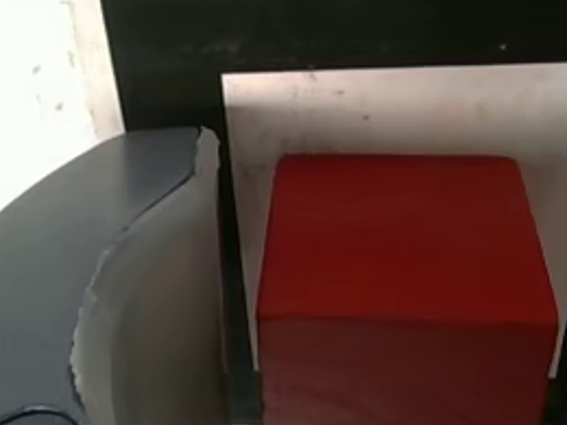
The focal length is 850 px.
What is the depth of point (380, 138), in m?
0.14
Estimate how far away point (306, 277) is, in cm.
12.3
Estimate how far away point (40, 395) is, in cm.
7.7
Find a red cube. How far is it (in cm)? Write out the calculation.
Position in the image: (404, 297)
Edge pixels: (258, 314), (556, 319)
Span in pixels = sqrt((556 - 258)**2 + (319 - 314)**2) = 298 px
Actual span ~ 3.9 cm
Depth = focal length * actual span / span in pixels = 850 * 3.9 / 298 = 11.1 cm
